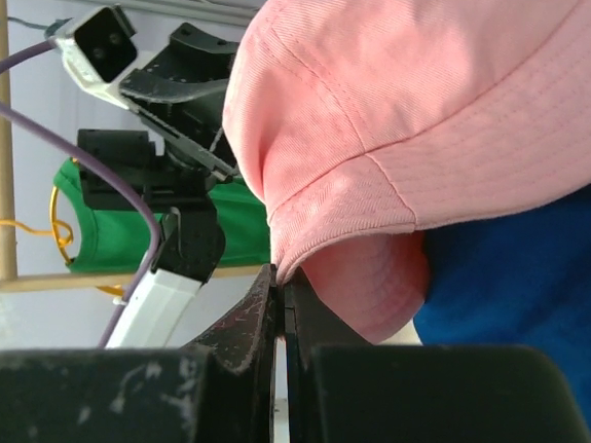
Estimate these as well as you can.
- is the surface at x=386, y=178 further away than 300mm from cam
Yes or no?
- no
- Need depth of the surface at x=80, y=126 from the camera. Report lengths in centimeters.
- 76.1cm
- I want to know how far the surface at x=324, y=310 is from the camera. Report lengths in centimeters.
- 10.0cm
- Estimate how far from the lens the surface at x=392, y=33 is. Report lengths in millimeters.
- 148mm
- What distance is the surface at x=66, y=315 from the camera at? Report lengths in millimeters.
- 785mm
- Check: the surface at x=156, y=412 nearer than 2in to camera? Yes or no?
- yes
